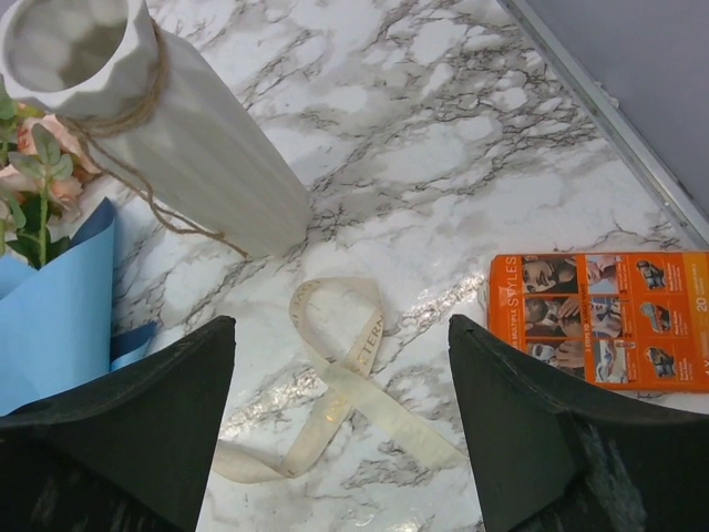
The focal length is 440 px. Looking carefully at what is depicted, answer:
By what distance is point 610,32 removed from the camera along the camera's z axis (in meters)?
0.365

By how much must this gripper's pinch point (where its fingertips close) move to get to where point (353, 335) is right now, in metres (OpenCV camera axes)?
(0.003, 0.037, 0.222)

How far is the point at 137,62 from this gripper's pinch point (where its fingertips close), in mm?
138

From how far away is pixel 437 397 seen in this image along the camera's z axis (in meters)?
0.348

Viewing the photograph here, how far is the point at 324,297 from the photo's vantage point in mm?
383

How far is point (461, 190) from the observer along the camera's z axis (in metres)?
0.383

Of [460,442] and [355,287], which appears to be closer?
[460,442]

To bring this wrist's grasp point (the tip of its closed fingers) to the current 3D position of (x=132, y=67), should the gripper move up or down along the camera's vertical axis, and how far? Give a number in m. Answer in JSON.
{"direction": "up", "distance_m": 0.102}

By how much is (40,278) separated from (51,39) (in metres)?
0.222

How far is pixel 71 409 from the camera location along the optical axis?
0.073 meters

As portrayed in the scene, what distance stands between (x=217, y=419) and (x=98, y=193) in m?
0.412

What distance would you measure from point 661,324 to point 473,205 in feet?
0.544

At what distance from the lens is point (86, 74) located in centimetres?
21.2

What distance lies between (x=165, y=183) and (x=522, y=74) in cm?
33.1

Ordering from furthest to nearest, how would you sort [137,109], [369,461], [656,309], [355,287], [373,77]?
[373,77] > [355,287] > [369,461] > [656,309] > [137,109]

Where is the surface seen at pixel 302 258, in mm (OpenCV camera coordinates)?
(-49, -9, 395)

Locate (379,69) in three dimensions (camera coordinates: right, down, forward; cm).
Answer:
(2.1, -19.5, 42.4)

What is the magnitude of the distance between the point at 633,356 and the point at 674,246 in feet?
0.339

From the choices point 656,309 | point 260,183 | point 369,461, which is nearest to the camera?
point 260,183

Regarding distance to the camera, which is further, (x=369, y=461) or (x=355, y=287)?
(x=355, y=287)

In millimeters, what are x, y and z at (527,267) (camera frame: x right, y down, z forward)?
(132, 0, 335)

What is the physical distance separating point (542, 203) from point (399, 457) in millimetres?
240

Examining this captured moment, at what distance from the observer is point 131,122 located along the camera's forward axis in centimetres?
19.6

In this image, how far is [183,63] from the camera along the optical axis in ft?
0.669

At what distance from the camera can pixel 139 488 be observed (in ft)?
0.274

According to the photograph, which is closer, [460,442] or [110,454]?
[110,454]

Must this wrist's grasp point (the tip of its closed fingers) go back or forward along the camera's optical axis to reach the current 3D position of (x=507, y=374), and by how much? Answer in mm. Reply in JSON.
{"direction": "back", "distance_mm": 58}
